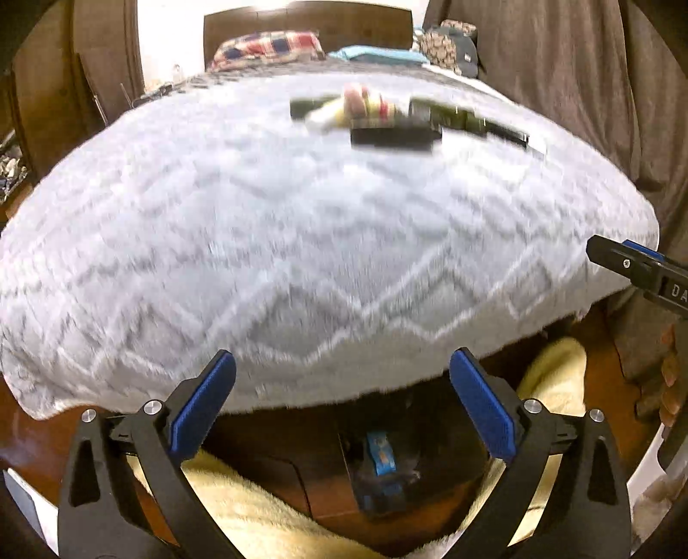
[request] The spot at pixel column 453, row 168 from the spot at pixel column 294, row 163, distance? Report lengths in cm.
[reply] 13.1 centimetres
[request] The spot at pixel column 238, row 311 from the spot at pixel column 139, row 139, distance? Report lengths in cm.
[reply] 35.8 centimetres
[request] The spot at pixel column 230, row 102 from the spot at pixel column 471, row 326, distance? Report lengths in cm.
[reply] 48.0 centimetres
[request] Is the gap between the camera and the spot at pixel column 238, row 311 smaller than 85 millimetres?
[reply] no
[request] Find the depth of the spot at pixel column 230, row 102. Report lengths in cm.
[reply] 35.4 centimetres
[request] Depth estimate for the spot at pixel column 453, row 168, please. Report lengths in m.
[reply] 0.198 metres
